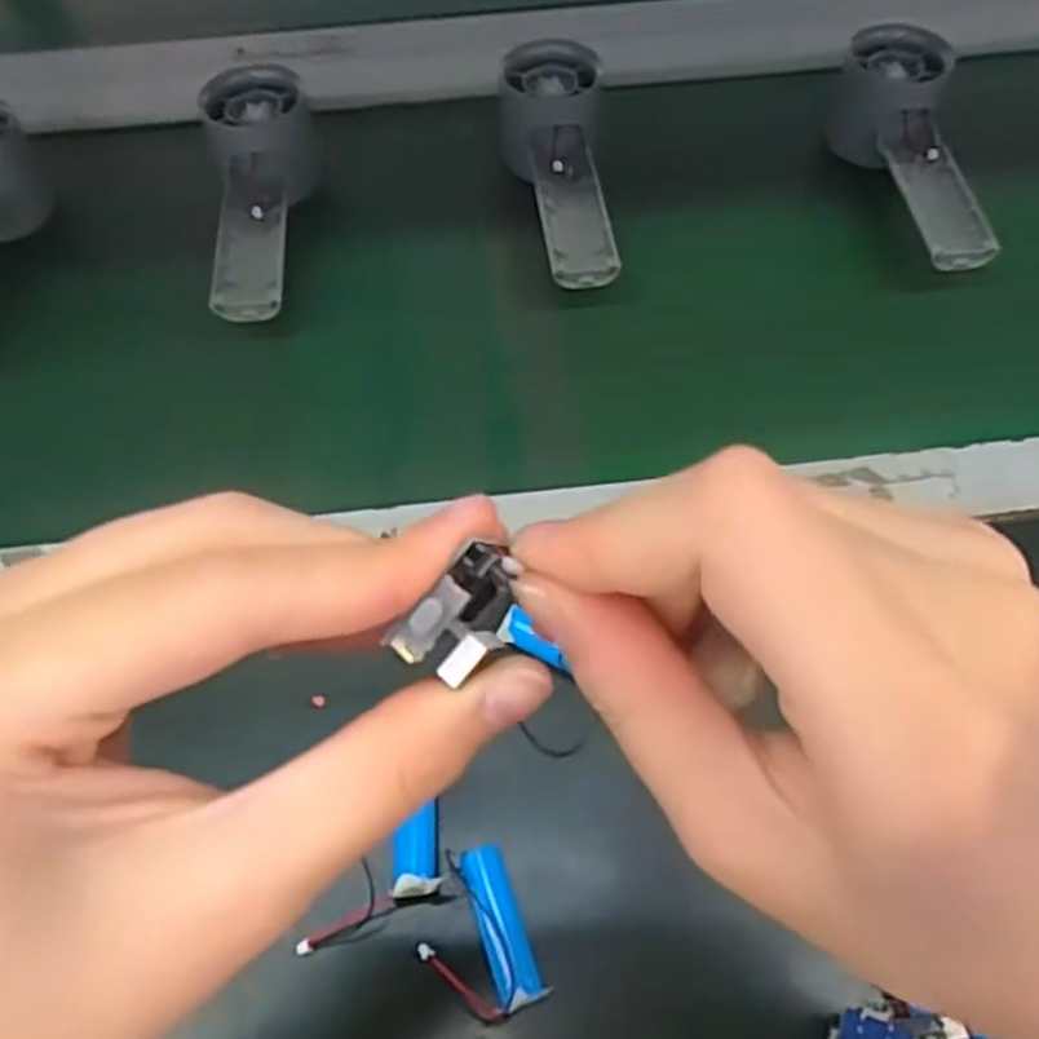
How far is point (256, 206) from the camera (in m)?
0.471
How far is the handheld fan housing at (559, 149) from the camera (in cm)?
49.6
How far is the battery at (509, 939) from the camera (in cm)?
31.7
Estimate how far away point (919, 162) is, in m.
0.477
